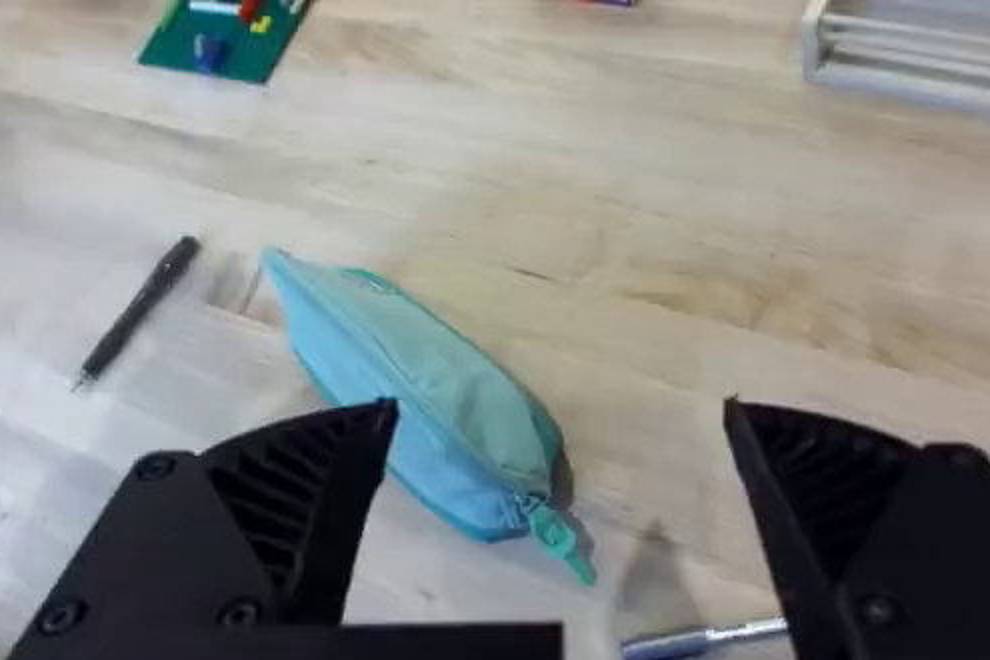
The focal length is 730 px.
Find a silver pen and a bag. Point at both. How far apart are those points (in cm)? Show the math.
Silver pen: at (709, 641), depth ≈ 37.4 cm
Bag: at (415, 417), depth ≈ 36.7 cm
Difference across the image ≈ 18.8 cm
Depth difference = 37.4 − 36.7 = 0.7 cm
Distance = √(difference across the image² + depth difference²) = √(18.8² + 0.7²) = 18.8 cm
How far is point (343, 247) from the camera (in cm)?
54.2
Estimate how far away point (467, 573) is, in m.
0.43
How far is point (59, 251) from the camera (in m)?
0.63
